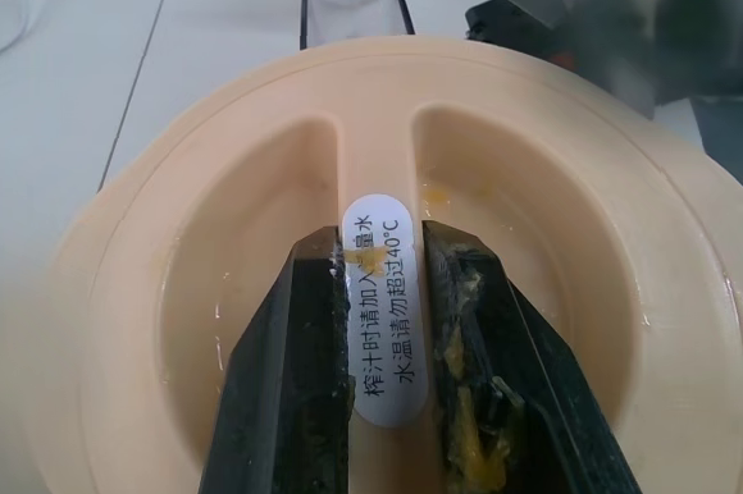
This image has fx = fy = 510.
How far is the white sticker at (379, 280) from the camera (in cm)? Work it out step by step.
True span ≈ 4.1 cm
Endpoints: (371, 194), (394, 426)
Span in pixels = √((394 − 371)² + (426 − 194)²) = 233 px
Distance = focal length × true span / span in pixels = 510 × 4.1 / 233 = 9.0 cm
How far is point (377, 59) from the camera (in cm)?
11.9
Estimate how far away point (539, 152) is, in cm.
10.5
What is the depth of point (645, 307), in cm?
8.8
